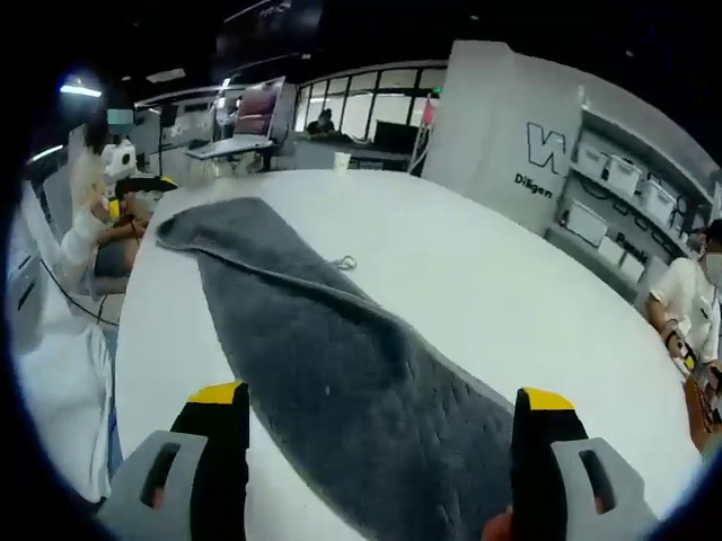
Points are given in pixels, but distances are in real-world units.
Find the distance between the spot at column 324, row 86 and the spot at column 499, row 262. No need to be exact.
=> 6.61 meters
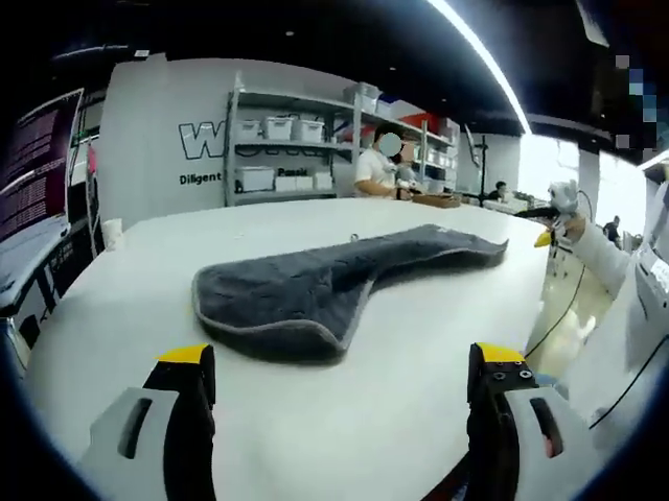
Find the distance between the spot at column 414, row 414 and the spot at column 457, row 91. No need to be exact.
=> 4.82 meters
